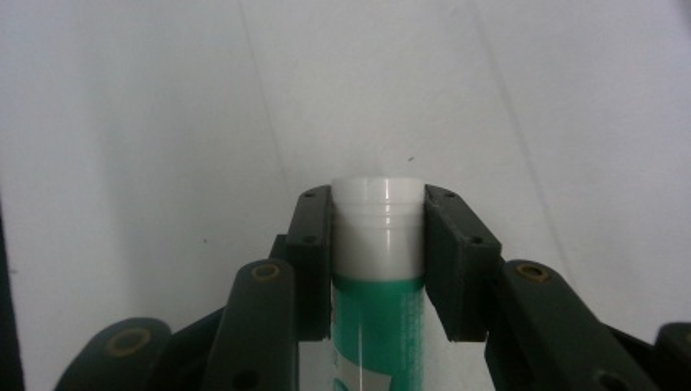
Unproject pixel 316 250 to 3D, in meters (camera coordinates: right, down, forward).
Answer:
(-0.005, 0.011, 0.072)

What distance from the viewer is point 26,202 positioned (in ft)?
0.444

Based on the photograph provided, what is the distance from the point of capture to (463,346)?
120 mm

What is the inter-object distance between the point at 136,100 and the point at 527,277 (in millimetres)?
150

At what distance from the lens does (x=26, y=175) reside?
137 mm

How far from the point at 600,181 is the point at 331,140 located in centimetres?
10.3

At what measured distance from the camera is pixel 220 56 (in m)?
0.143

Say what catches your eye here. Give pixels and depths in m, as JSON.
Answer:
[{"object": "green-and-white tube", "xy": [378, 325], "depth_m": 0.081}, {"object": "white cap", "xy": [378, 202], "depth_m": 0.087}]

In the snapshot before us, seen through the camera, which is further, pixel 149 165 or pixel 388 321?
pixel 149 165

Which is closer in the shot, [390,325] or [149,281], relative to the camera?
[390,325]

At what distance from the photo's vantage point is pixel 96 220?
0.134 m

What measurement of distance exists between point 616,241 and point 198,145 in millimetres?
162

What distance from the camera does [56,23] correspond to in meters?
0.146

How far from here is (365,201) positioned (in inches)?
3.45

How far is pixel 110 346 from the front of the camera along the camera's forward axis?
0.055 meters

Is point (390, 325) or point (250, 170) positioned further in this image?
point (250, 170)

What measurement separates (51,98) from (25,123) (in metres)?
0.014

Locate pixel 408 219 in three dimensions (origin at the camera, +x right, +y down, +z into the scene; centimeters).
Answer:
(1.6, 0.6, 8.9)
